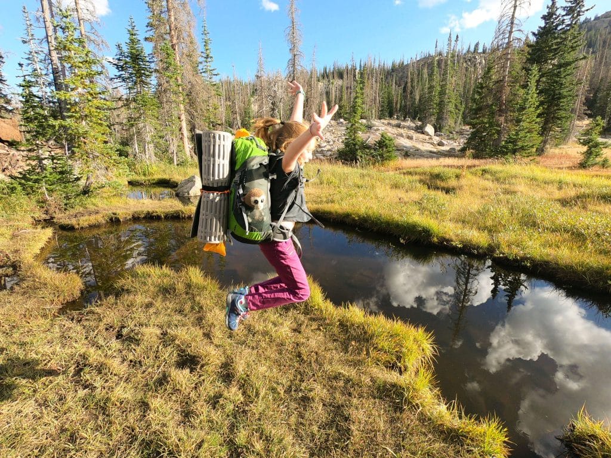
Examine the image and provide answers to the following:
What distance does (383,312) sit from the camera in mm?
4578

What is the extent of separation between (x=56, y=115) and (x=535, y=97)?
1235 inches

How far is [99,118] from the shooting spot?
1096cm

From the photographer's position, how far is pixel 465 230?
23.9 feet

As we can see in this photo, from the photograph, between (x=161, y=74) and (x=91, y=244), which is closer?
(x=91, y=244)

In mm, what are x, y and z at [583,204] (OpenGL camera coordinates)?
(8906, 773, -8484)

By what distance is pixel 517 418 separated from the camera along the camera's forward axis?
2826 mm

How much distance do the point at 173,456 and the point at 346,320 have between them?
2526mm

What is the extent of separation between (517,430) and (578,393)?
1133mm

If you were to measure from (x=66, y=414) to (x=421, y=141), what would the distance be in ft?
139

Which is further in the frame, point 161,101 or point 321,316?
point 161,101

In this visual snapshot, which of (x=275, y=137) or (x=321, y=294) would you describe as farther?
(x=321, y=294)

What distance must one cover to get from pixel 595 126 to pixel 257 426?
24.7 metres

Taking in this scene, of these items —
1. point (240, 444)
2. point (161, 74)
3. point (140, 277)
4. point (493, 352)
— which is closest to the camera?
point (240, 444)

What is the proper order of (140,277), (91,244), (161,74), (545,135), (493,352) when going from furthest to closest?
(545,135)
(161,74)
(91,244)
(140,277)
(493,352)

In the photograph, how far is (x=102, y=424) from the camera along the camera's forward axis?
239cm

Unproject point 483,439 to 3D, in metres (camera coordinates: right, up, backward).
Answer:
(1.61, -1.91, -2.40)

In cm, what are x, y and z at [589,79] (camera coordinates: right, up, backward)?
(6420, 3389, -5988)

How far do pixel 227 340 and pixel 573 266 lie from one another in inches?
269

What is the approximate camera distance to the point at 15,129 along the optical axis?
13.9 metres

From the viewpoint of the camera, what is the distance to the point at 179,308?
4.18m

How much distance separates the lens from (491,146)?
23.6 meters

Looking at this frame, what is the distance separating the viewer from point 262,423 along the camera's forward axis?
246 cm
